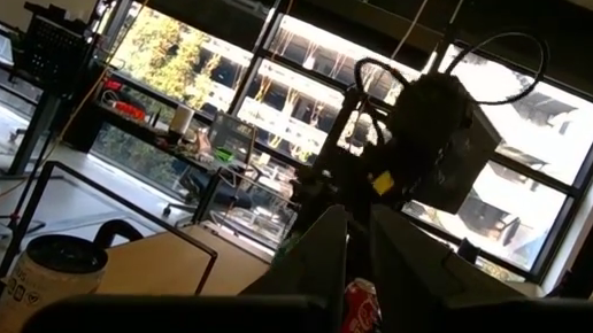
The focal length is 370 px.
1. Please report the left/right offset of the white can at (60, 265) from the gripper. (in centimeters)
19.7 centimetres to the left.
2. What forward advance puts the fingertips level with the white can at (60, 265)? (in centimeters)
12.3 centimetres.
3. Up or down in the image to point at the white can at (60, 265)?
Down.
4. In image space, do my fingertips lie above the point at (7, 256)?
Yes.
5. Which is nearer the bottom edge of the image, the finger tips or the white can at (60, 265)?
The white can at (60, 265).
